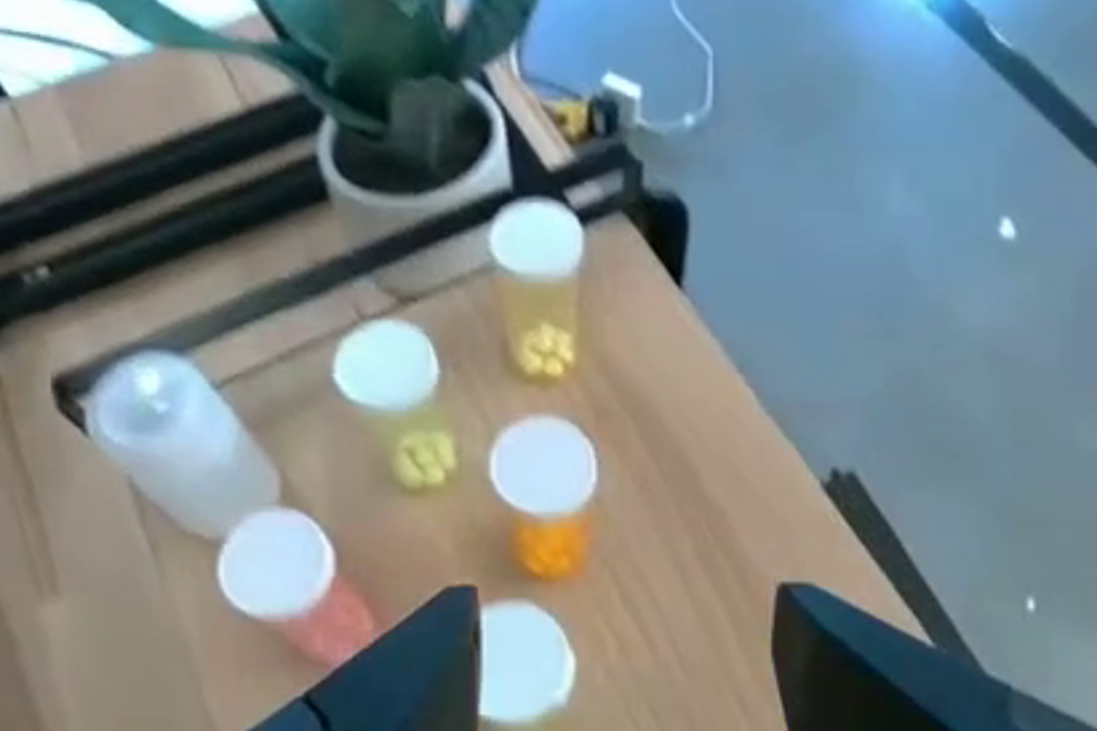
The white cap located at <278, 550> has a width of 1 in.
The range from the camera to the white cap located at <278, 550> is 8 in.
